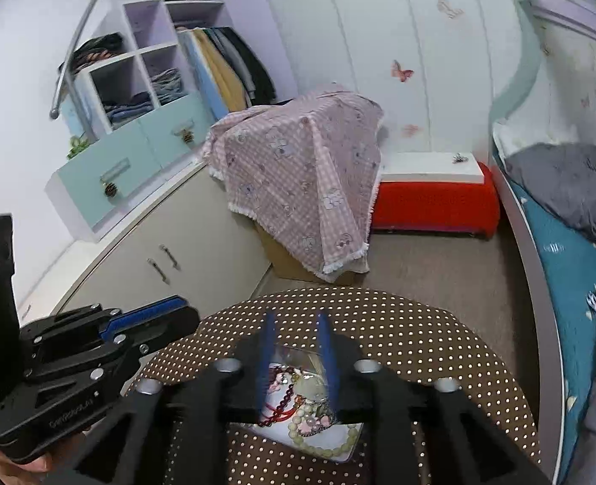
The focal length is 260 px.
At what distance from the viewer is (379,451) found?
0.043 metres

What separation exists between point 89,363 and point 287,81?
1565 millimetres

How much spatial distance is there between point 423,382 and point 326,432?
11.6 cm

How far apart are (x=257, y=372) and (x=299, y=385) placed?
0.711ft

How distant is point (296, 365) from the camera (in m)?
0.272

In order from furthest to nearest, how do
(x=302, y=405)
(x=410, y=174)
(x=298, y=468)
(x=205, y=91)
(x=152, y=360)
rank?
(x=410, y=174)
(x=205, y=91)
(x=152, y=360)
(x=302, y=405)
(x=298, y=468)

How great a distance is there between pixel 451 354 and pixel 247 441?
0.820 feet

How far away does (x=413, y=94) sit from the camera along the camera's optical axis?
117.2 cm

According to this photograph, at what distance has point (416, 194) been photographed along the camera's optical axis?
3.949ft

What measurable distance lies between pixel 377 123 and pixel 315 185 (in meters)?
0.623

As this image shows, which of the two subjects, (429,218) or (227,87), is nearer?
(227,87)

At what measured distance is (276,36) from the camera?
44.47 inches

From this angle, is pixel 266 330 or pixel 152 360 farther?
pixel 152 360

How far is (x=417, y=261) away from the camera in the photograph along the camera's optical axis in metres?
1.255

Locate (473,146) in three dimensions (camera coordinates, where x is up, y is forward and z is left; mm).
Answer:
(566, 1197, -1018)

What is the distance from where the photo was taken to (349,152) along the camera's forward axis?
1034mm

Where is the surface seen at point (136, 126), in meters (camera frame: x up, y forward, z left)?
(0.436, 0.765, 0.592)

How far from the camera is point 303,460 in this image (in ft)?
0.650

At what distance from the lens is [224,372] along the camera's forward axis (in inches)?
2.88

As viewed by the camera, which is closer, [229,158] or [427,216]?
[229,158]

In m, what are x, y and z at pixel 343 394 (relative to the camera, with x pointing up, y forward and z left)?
(-0.045, 0.068, -0.014)

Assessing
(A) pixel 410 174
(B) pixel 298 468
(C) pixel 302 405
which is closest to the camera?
(B) pixel 298 468

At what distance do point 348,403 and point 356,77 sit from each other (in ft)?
5.081
